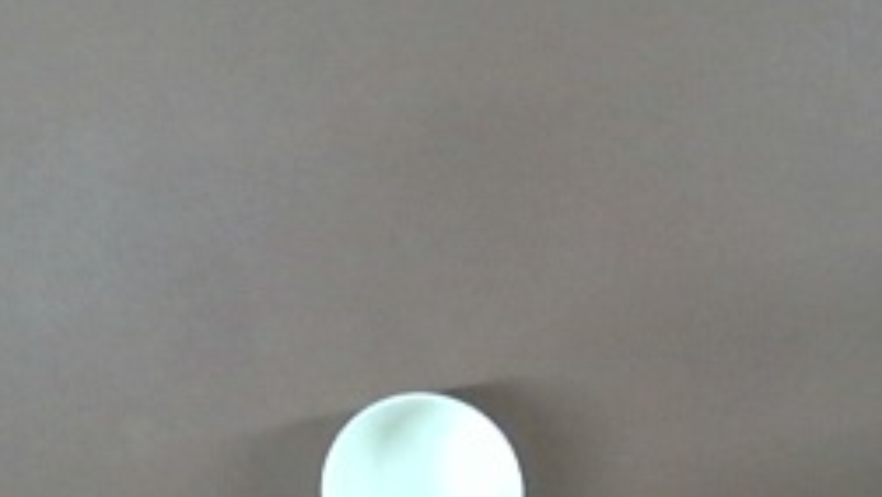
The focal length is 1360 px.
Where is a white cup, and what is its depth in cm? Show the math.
Position in the image: (421, 491)
Endpoints: (323, 493), (523, 493)
Apparent span = 523 − 323 = 200 px
Physical span ≈ 8.2 cm
Distance from the camera = focal length × physical span ÷ apparent span = 1360 × 8.2 ÷ 200 = 55.8 cm
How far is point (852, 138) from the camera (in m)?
0.58
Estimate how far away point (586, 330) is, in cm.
59.3
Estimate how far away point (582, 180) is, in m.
0.59
